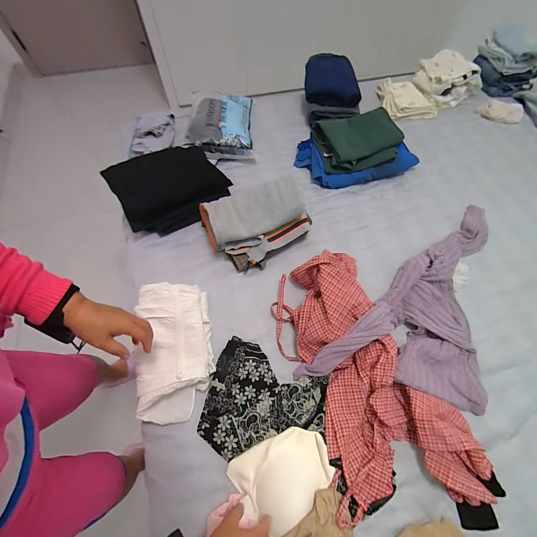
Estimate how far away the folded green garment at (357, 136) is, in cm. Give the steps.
Edges: (319, 150), (402, 132)
Actual size ≈ 28.5 cm
Size in the image = √((402 − 319)² + (150 − 132)²) = 85 px
Focal length ≈ 270 px
Depth = focal length × actual size ÷ size in the image = 270 × 28.5 ÷ 85 = 90.5 cm
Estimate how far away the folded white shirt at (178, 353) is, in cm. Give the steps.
Edges: (166, 282), (176, 423)
Actual size ≈ 32.4 cm
Size in the image = √((176 − 166)² + (423 − 282)²) = 141 px
Depth = focal length × actual size ÷ size in the image = 270 × 32.4 ÷ 141 = 62.0 cm
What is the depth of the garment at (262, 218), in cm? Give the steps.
Edges: (209, 240), (305, 206)
Actual size ≈ 28.5 cm
Size in the image = √((305 − 209)² + (240 − 206)²) = 102 px
Depth = focal length × actual size ÷ size in the image = 270 × 28.5 ÷ 102 = 75.4 cm
